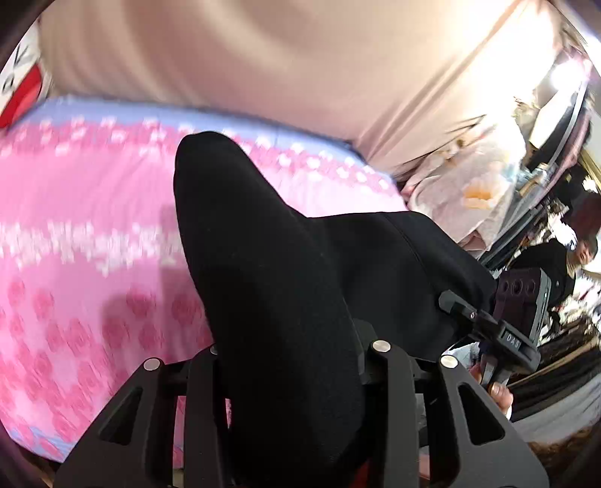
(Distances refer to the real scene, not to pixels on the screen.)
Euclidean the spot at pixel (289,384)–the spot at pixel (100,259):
26.6 cm
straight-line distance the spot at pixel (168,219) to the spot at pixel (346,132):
55.3 cm
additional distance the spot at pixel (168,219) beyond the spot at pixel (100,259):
8.4 cm
